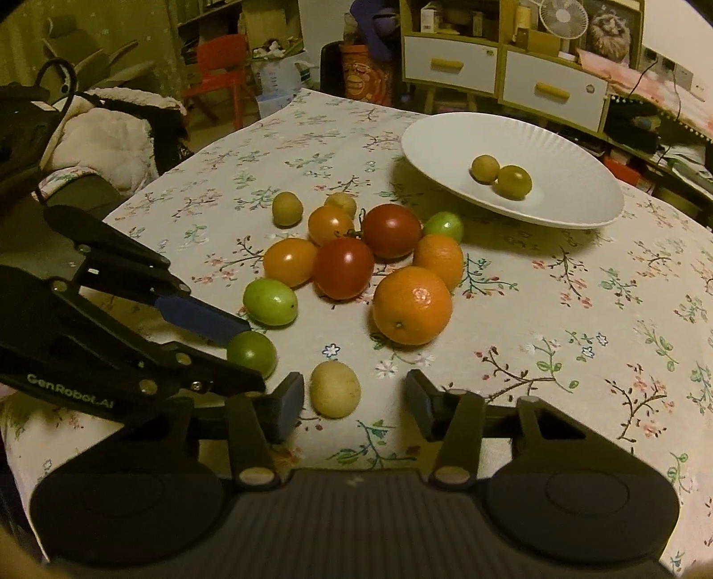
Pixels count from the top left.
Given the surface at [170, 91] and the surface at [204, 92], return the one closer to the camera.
the surface at [204, 92]

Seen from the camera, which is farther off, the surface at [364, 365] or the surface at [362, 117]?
the surface at [362, 117]

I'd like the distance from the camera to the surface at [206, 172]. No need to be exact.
35 cm

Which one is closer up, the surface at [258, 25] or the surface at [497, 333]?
the surface at [497, 333]

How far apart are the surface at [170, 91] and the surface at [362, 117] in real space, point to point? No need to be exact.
213 cm

